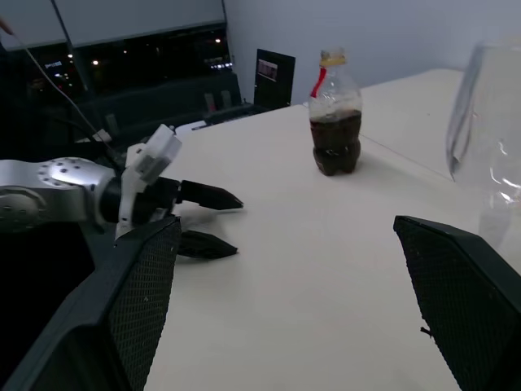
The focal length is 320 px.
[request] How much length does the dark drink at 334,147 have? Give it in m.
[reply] 0.154m
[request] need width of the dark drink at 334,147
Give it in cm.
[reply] 6.8cm
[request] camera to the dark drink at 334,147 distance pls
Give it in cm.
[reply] 40.5cm
